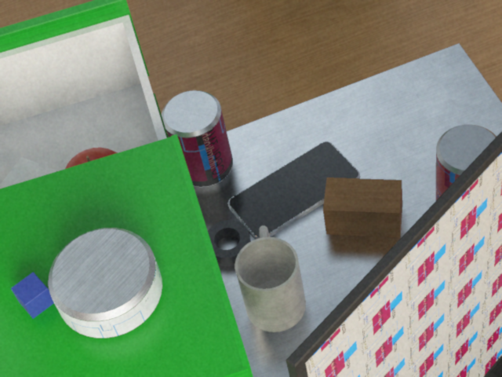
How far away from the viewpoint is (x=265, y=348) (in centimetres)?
124.8

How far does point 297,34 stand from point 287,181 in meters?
1.142

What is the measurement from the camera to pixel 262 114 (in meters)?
2.338

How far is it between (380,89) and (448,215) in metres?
0.705

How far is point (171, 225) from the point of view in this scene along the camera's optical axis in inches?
35.58

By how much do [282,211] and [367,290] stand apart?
62.7 centimetres

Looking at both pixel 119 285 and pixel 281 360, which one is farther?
pixel 281 360

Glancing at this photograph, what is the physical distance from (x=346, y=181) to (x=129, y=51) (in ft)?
1.076

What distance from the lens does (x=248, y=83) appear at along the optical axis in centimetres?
239.5

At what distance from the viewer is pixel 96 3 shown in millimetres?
1084

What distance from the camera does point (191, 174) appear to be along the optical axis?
4.504 feet

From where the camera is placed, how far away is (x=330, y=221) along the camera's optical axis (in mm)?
1306

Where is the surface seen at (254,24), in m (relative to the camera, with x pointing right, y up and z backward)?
(0.008, 0.374, -2.499)

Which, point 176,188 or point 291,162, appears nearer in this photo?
point 176,188

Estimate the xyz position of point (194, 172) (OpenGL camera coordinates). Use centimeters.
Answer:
(-7.0, 2.0, -136.7)

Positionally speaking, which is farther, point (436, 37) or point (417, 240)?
point (436, 37)

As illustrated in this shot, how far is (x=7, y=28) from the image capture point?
108.0 centimetres
